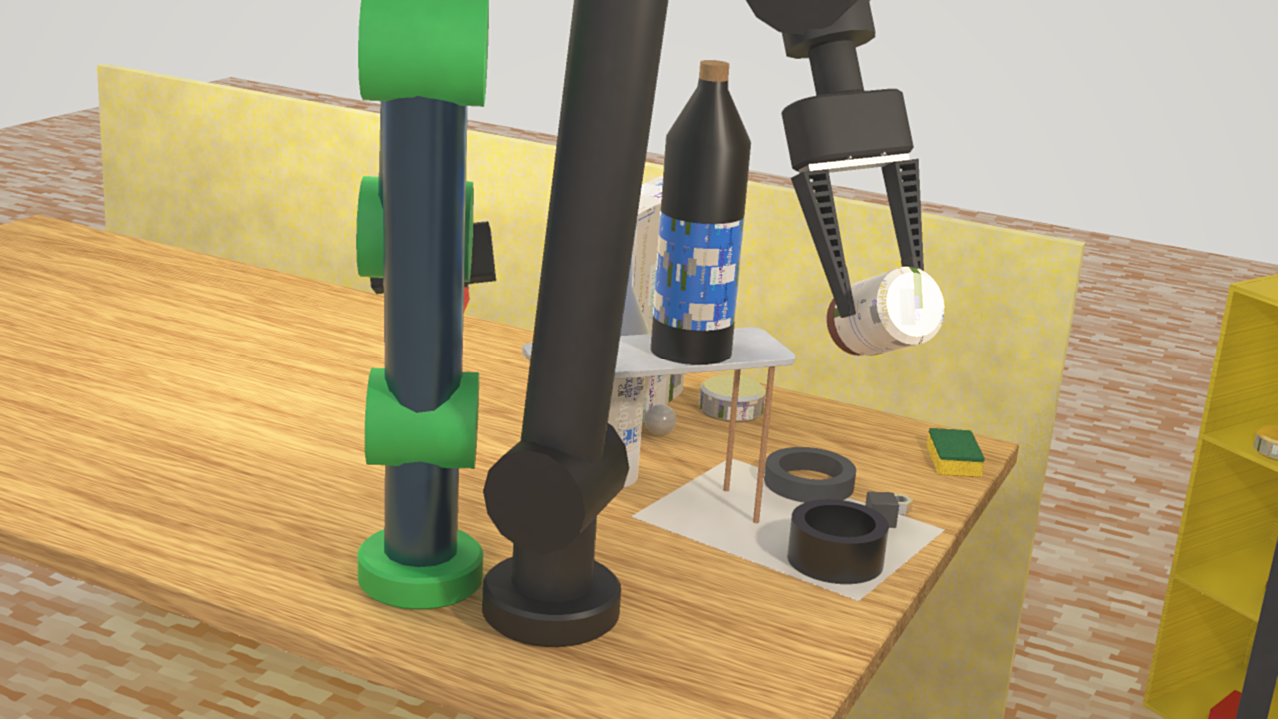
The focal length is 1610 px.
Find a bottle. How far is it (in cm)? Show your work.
Pixel: (701, 225)
Opposite edges: (691, 365), (714, 60)
Size in pixels = √((714 − 691)² + (365 − 60)²) = 306 px
Actual size ≈ 31.6 cm
Depth = focal length × actual size / size in pixels = 1610 × 31.6 / 306 = 166.3 cm
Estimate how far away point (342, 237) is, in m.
2.655
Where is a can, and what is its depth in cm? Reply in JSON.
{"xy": [721, 398], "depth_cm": 205.6}
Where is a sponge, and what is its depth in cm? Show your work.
Pixel: (956, 452)
Opposite edges: (929, 451), (983, 454)
Size in pixels = √((983 − 929)² + (454 − 451)²) = 54 px
Actual size ≈ 6.5 cm
Depth = focal length × actual size / size in pixels = 1610 × 6.5 / 54 = 193.8 cm
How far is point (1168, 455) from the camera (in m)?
4.130
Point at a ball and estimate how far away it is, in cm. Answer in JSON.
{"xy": [660, 420], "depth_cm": 198.9}
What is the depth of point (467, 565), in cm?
159.5
